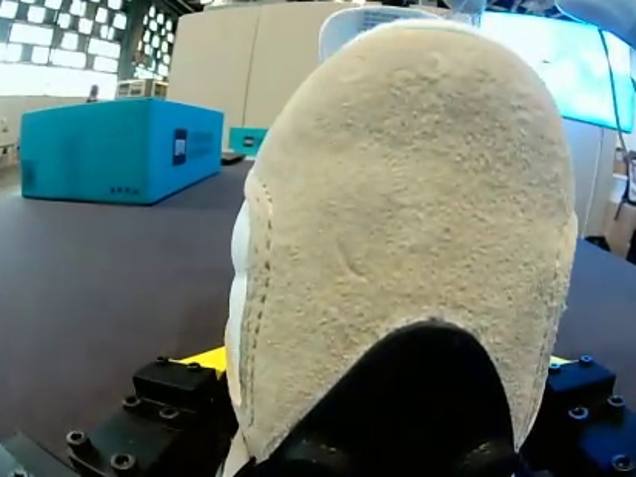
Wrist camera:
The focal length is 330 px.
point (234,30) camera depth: 2.15 metres
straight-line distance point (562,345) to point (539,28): 2.08 metres
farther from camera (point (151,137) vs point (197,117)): point (197,117)
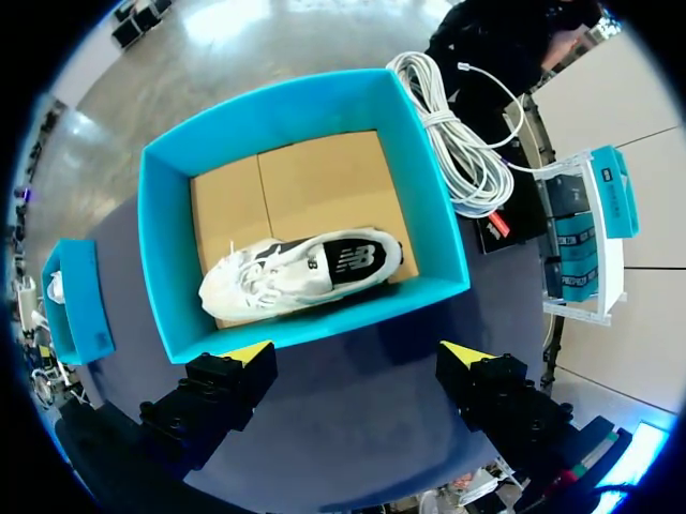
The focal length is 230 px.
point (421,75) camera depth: 0.30 metres
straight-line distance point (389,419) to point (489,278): 0.33 metres
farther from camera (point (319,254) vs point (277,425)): point (277,425)
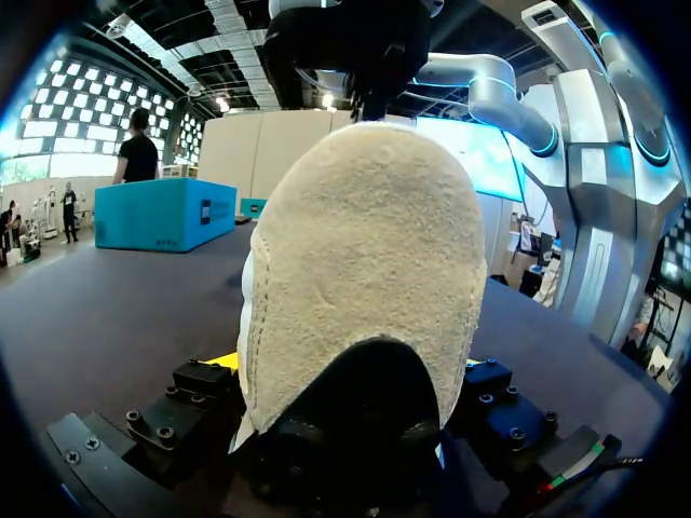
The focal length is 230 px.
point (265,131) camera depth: 2.05 metres
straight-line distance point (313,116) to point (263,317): 2.50 metres
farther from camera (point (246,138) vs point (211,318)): point (246,138)
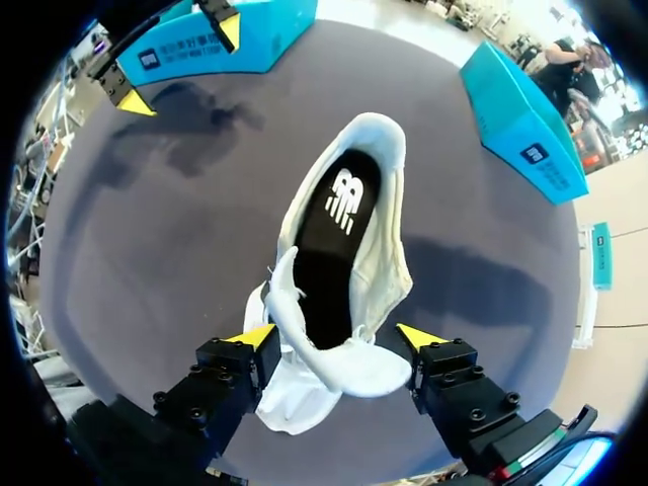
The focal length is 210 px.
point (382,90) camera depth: 0.28 metres
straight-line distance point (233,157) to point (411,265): 0.25 metres
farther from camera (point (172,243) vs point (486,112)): point (486,112)
